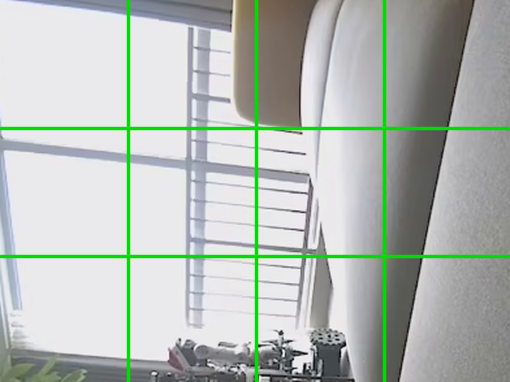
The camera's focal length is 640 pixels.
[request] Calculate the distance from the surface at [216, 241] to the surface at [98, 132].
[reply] I get 0.78 meters.
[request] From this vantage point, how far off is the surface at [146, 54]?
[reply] It's 3.24 meters away.
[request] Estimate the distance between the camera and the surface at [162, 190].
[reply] I'd estimate 3.45 meters.
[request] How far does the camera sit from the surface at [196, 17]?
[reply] Around 3.05 meters.
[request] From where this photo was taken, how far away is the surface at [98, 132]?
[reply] Roughly 3.40 meters from the viewpoint.
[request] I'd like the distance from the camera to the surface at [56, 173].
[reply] I'd say 3.49 meters.
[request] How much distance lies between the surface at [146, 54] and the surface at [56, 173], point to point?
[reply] My estimate is 0.78 meters.
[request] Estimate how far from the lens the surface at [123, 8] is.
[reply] Around 3.08 meters.
